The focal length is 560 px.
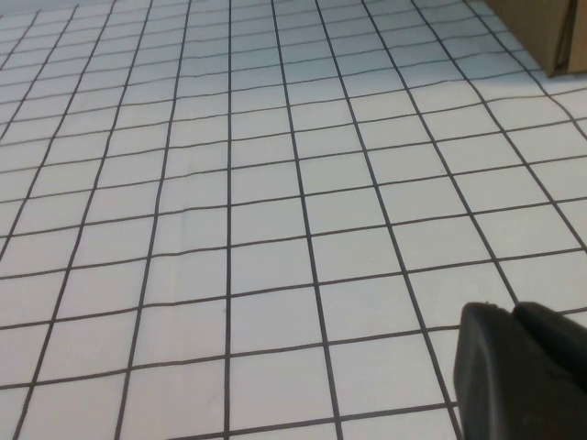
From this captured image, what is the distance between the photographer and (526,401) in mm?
73

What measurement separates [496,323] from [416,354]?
0.565 ft

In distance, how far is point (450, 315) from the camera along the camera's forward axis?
0.921 feet

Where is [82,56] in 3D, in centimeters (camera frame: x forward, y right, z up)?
(60.3, -22.8, 18.1)

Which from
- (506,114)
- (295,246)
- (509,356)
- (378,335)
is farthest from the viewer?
(506,114)

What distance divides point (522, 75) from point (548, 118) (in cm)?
6.6

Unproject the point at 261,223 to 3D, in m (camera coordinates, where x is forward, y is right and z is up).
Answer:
(0.355, -0.021, 0.001)

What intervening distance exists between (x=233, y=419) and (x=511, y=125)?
0.281 meters

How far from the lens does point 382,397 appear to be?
0.826 ft

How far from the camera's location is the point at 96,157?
44.3 centimetres

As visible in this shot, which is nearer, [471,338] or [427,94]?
[471,338]

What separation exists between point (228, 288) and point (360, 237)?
83 mm

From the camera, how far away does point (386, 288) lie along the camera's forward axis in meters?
0.300

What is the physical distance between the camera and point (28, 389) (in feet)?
0.926

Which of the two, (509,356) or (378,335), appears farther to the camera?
(378,335)

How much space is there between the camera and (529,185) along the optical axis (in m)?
0.346

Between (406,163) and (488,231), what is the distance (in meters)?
0.083

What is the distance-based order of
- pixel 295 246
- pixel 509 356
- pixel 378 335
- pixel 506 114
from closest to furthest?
pixel 509 356 < pixel 378 335 < pixel 295 246 < pixel 506 114

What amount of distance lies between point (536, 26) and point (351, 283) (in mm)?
294

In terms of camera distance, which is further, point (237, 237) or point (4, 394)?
point (237, 237)

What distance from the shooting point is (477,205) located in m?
0.339

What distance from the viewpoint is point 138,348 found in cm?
29.2

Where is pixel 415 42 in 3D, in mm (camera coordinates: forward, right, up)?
(520, 112, 170)
